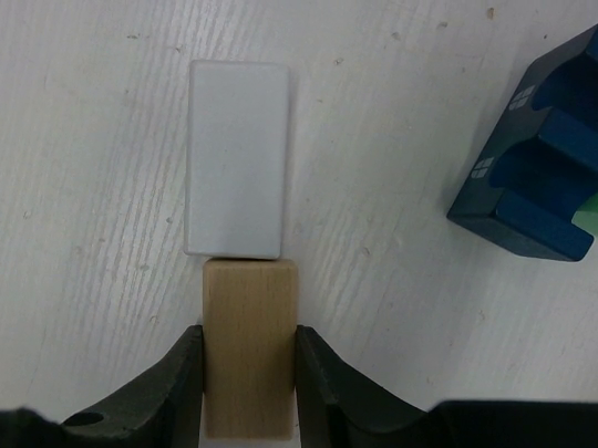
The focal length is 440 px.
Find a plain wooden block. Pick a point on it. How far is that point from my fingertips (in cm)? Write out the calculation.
Where the fingertips would meet: at (252, 324), depth ~ 14.9 cm
Plain wooden block: at (249, 293), depth ~ 13.3 cm
Ahead = object depth - fingertip depth = 13.3 - 14.9 = -1.6 cm
Right of the fingertips ~ -0.1 cm
Down from the fingertips ~ -1.1 cm
Distance = sqrt(ahead**2 + right**2 + down**2) = sqrt((-1.6)**2 + (-0.1)**2 + (-1.1)**2) = 1.9 cm
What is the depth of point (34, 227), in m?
0.143
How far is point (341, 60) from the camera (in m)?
0.138
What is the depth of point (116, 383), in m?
0.150
